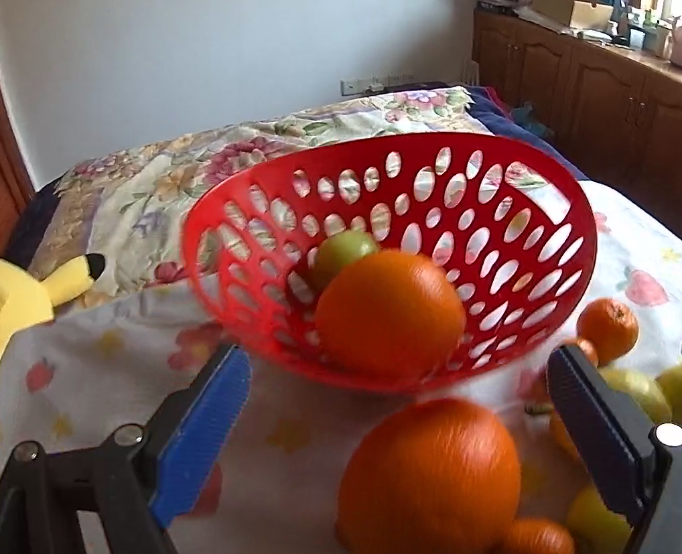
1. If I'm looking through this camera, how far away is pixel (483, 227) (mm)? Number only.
303
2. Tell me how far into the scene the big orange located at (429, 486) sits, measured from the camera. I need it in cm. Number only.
13.9
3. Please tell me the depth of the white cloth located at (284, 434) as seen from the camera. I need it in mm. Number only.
241
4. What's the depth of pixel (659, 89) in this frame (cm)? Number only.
95.2
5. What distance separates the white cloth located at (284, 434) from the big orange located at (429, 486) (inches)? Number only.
4.9
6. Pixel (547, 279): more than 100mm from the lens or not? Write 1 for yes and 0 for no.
1
